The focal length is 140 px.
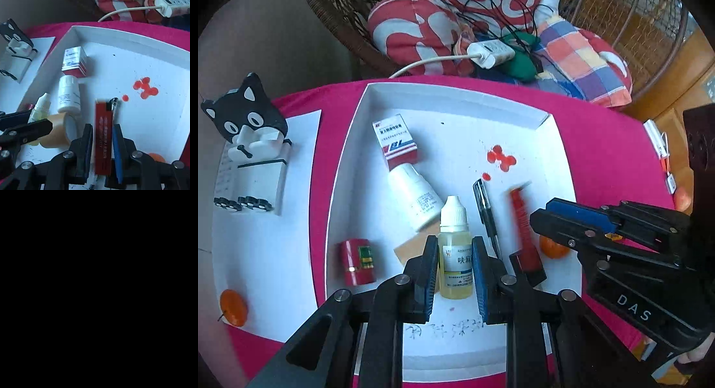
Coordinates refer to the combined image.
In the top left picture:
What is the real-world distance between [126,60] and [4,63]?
352 millimetres

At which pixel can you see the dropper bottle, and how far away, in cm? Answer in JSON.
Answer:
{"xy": [41, 107], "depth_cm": 13.9}

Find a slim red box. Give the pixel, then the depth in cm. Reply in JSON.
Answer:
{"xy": [103, 137], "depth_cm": 11.9}

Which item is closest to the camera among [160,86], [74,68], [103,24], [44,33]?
[160,86]

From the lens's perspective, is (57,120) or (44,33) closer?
(57,120)

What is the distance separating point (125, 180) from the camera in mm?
65

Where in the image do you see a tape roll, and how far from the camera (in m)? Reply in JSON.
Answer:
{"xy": [61, 130], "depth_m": 0.170}

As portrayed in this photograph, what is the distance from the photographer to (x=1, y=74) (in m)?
0.335

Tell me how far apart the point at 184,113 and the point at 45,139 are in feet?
0.651

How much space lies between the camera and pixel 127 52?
0.237m

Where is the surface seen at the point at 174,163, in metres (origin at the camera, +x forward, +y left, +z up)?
(0.066, -0.048, -0.042)

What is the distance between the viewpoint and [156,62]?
213 mm

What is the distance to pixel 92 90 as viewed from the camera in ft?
0.754

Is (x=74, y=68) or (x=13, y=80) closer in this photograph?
(x=74, y=68)

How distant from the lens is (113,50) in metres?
0.248

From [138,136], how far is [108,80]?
0.102 meters

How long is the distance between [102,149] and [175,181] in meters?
0.073

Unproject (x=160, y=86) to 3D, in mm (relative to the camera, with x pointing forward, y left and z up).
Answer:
(198, -102, 13)

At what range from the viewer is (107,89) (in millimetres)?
223

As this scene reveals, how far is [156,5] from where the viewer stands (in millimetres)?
238
